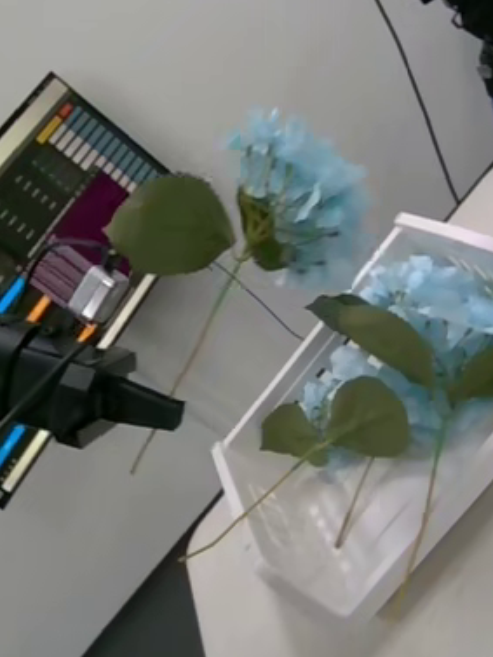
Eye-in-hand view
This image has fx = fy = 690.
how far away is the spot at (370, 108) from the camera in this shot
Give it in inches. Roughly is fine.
89 in.
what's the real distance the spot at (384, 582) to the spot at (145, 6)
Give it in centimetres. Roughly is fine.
They're about 191 cm apart.
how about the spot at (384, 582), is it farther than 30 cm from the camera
Yep
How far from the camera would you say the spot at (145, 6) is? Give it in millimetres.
Its depth is about 2028 mm.
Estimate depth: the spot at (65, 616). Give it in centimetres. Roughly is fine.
About 256 cm.
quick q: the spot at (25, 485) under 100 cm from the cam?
Nope
